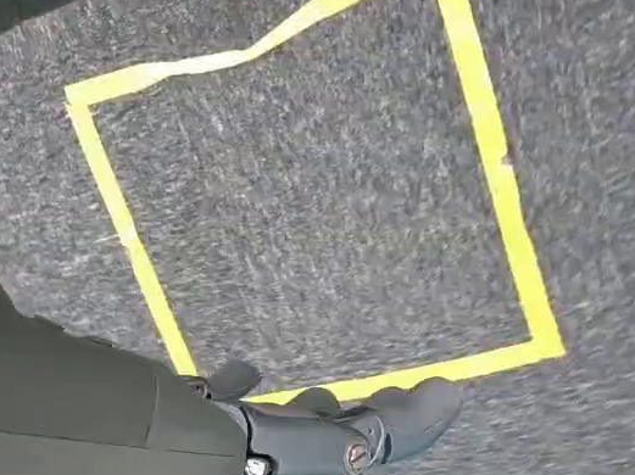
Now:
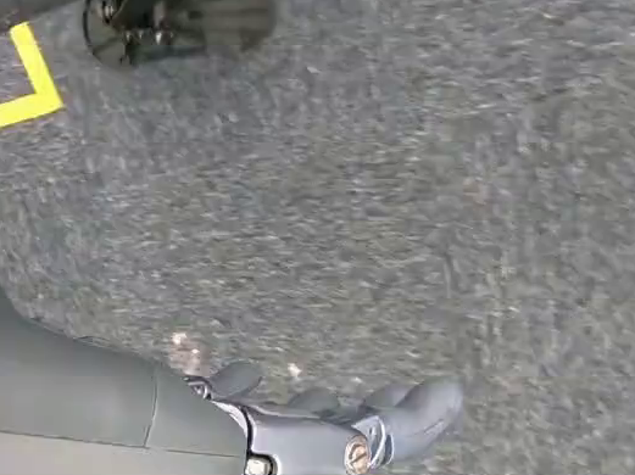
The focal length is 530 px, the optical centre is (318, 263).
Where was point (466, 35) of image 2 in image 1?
out of view
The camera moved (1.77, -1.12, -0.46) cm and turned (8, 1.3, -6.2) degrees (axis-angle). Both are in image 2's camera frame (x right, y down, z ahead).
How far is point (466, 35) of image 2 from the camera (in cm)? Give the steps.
Match in image 1: out of view, so can't triangulate
Depth ≈ 68.3 cm
